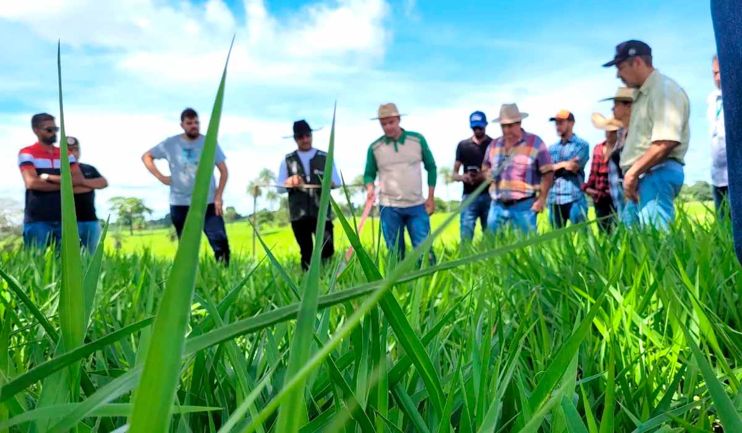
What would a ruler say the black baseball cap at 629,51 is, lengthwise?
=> 0.30 metres.
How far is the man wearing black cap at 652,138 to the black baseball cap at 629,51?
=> 0.64 metres.
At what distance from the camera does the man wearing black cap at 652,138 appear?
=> 4.42 metres.
